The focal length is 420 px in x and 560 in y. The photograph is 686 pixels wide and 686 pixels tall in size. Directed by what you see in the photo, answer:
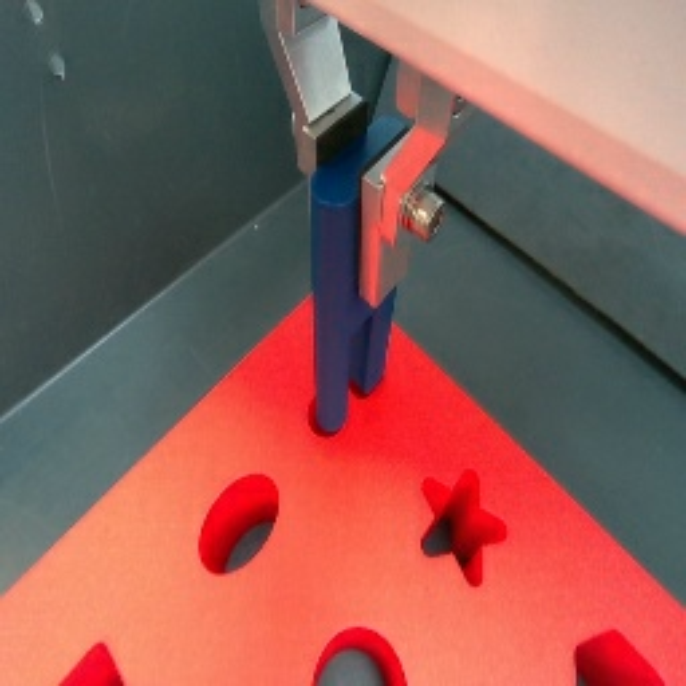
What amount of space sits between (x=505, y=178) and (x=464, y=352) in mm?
113

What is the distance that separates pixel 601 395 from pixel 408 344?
14.3 centimetres

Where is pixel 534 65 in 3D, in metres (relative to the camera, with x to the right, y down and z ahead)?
(0.031, -0.033, 0.065)

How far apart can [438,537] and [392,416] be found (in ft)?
0.197

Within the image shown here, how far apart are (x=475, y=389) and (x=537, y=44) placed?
0.218 metres

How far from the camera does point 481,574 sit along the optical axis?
0.171 meters

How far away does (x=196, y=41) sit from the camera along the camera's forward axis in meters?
0.257

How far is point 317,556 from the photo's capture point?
171 millimetres

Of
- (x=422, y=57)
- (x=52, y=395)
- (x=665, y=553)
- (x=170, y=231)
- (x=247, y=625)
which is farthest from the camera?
(x=170, y=231)

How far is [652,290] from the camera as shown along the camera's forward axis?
0.270m

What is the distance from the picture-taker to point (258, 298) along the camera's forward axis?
0.296 m

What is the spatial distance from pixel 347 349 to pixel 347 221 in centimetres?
5.0

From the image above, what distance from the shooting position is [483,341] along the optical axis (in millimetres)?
283

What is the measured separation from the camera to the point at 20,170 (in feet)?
0.719

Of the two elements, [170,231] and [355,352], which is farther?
[170,231]

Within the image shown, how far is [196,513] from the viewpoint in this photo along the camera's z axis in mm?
178

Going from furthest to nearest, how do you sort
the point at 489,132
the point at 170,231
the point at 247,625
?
the point at 489,132 → the point at 170,231 → the point at 247,625

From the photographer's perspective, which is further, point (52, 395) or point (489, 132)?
point (489, 132)

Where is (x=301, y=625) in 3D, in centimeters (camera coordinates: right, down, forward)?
(-1.3, 8.1, 15.9)

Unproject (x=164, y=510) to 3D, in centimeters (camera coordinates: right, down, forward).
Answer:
(-7.3, 5.4, 17.8)

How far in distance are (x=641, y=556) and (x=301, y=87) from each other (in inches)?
9.73

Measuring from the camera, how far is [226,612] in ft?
0.527

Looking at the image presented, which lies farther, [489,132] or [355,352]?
[489,132]
